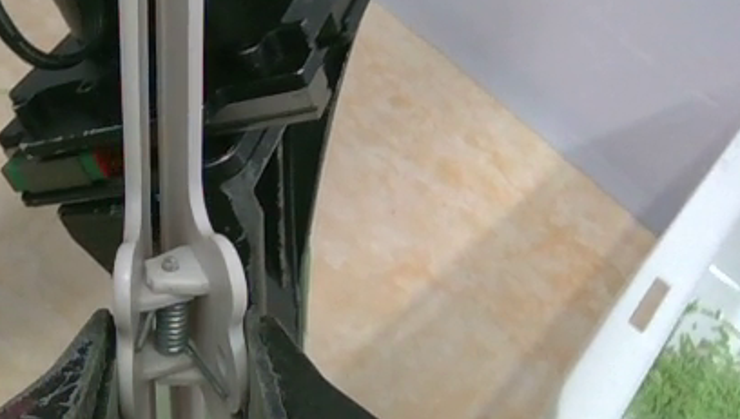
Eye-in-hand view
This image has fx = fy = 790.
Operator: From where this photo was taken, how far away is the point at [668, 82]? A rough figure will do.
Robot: Maybe 0.63 m.
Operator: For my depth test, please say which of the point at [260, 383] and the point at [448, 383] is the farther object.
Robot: I think the point at [448, 383].
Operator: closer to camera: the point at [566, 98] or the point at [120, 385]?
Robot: It looks like the point at [120, 385] is nearer.
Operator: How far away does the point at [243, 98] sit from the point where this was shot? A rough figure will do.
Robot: Roughly 0.15 m from the viewpoint.
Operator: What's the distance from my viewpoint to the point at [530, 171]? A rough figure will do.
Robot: Around 0.63 m.
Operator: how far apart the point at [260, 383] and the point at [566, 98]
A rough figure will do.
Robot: About 0.60 m, straight-line.
